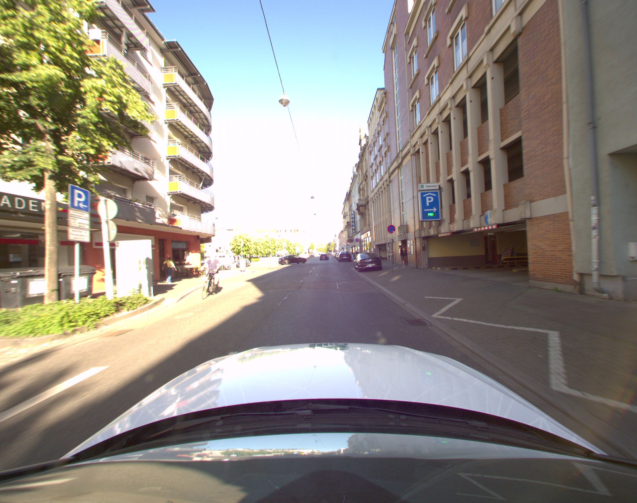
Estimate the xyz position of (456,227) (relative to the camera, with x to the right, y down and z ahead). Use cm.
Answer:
(658, -114, 1136)

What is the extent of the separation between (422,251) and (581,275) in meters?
10.7

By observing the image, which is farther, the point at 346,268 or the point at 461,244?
the point at 346,268

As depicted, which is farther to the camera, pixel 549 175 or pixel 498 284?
pixel 498 284

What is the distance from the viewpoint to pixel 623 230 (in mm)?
5147

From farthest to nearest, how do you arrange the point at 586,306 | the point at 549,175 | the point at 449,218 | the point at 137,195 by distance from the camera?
the point at 137,195 > the point at 449,218 > the point at 549,175 > the point at 586,306

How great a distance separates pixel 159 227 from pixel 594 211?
20.9 metres

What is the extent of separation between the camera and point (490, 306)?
5834 mm

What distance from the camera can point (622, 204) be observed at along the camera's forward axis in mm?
5154

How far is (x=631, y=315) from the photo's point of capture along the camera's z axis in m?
4.21

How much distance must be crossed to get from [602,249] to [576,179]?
1774mm

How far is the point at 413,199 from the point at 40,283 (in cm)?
1869

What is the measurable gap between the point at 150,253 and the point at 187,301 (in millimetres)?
2925

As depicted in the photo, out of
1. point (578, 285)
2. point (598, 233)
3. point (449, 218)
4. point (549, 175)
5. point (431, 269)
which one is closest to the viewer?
point (598, 233)

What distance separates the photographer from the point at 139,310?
763 centimetres

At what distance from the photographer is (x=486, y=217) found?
9573mm

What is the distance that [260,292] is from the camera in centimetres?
1020

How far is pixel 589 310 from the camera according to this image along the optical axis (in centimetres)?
474

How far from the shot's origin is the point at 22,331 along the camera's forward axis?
5.44 meters

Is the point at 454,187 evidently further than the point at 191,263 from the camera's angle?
No

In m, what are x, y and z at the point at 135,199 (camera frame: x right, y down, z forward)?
(-11.94, -3.37, 16.19)

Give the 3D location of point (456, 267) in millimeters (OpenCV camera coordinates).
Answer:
(8413, 941, 14489)

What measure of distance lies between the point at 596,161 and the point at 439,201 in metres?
7.37
